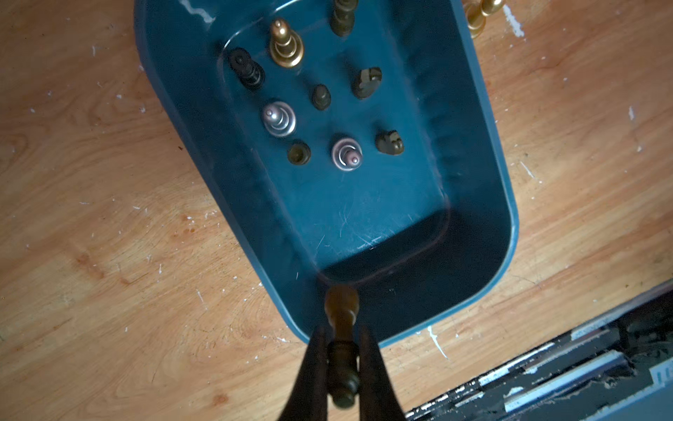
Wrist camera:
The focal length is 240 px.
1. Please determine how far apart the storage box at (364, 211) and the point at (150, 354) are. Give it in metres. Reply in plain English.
The 3D distance between the storage box at (364, 211) and the point at (150, 354) comes to 0.239 m.
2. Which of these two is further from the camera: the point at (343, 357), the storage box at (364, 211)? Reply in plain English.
Between the point at (343, 357) and the storage box at (364, 211), the more distant from the lens is the storage box at (364, 211).
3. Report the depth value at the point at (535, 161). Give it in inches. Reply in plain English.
The point at (535, 161) has a depth from the camera of 8.5 in.
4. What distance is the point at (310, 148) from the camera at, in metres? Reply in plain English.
Relative to the camera, the point at (310, 148) sits at a depth of 0.195 m.
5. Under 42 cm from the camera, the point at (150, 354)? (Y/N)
Y
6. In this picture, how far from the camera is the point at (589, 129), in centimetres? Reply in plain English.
The range from the camera to the point at (589, 129) is 21.4 cm.
